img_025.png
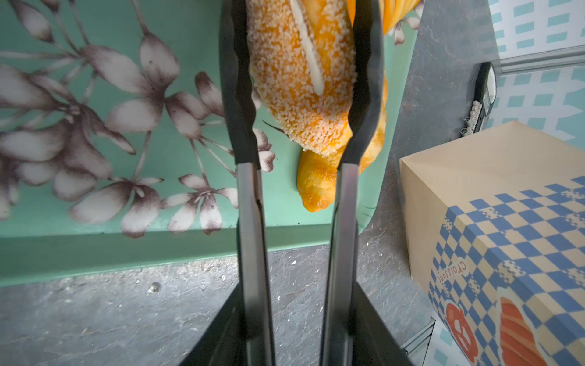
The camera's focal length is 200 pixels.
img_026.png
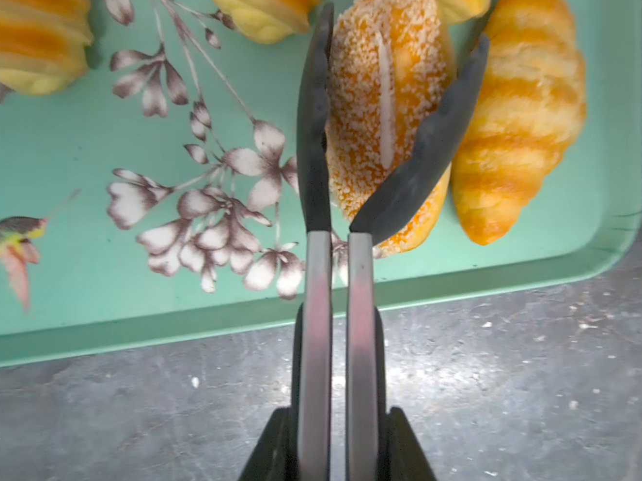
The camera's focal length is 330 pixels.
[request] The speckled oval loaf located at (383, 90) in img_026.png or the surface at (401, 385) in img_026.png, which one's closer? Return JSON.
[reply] {"answer": "speckled oval loaf located at (383, 90) in img_026.png"}
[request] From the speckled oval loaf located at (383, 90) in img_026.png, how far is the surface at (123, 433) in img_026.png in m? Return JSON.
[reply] {"answer_m": 0.245}
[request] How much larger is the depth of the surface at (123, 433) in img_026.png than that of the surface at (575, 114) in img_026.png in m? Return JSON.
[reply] {"answer_m": 0.055}
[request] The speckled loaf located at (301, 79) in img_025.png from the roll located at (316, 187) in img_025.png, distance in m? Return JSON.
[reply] {"answer_m": 0.082}
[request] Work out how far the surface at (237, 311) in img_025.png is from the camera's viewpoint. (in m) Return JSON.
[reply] {"answer_m": 0.065}
